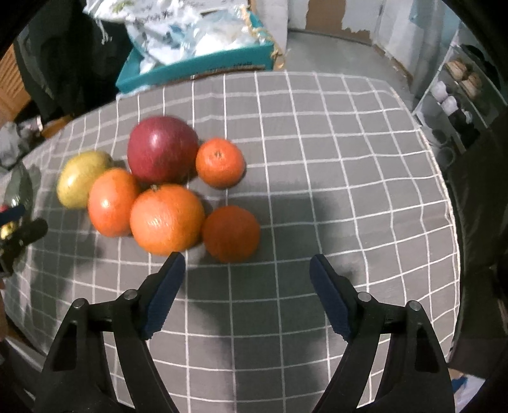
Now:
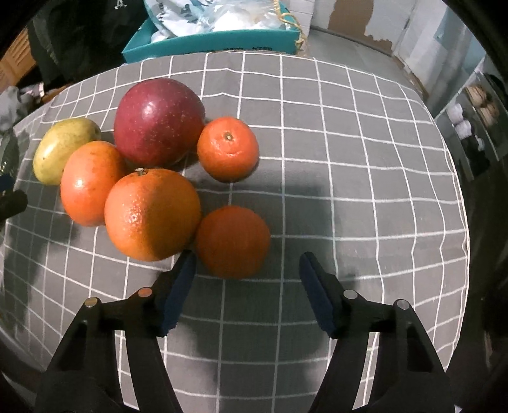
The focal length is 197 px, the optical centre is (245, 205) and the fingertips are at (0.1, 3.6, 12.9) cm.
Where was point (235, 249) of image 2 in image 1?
[233, 241]
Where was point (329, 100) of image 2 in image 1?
[301, 108]
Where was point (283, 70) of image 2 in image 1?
[258, 89]
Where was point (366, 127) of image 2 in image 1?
[338, 125]
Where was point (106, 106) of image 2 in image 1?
[112, 138]
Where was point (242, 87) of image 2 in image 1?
[226, 109]
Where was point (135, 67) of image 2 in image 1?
[133, 101]
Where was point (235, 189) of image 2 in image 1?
[229, 193]
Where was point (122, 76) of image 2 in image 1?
[122, 110]
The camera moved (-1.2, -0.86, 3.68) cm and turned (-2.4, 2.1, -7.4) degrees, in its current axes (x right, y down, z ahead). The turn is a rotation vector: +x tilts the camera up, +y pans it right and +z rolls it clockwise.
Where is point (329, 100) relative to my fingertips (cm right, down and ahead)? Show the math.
In image 1: (301, 108)
Lens distortion: too large to triangulate
Estimated depth ≈ 16.7 cm
Right of the camera ≈ 8.5 cm
Down from the camera ≈ -10.7 cm
Offset = (right, down, depth) − fingertips = (8.5, -10.7, 16.7) − (0.1, 3.6, 12.9) = (8.4, -14.3, 3.8) cm
Would the fingertips close on that exact spot? no
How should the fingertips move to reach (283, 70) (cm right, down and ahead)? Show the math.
In image 1: (258, 89)
Lens distortion: too large to triangulate
Estimated depth ≈ 17.0 cm
Right of the camera ≈ 4.0 cm
Down from the camera ≈ -14.4 cm
Offset = (right, down, depth) − fingertips = (4.0, -14.4, 17.0) − (0.1, 3.6, 12.9) = (3.9, -18.0, 4.1) cm
Would the fingertips close on that exact spot? no
